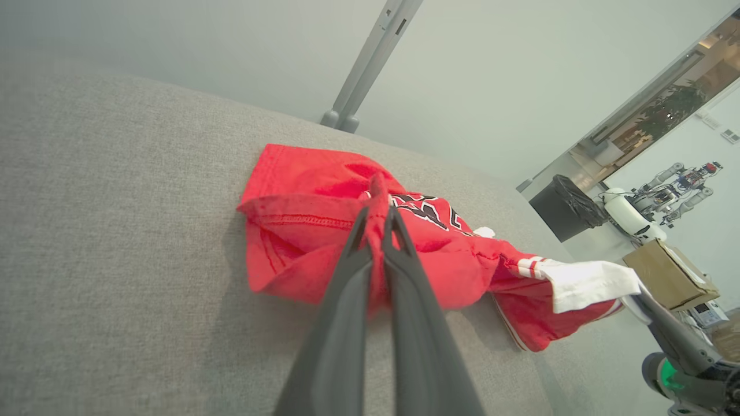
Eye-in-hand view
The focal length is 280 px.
> From this vantage point, how far off is the point at (312, 87)?
roughly 65.7cm
> The point at (237, 402) — depth?
roughly 16.2cm
> Quick one: depth of the point at (267, 316)?
roughly 19.9cm
> How far is the point at (105, 102) from me, looking through this camera?
roughly 24.9cm
> How far is it from the point at (627, 49) over to the point at (642, 188)?
roughly 278.7cm
> Estimate how far from the lens the point at (494, 388) is.
roughly 26.4cm
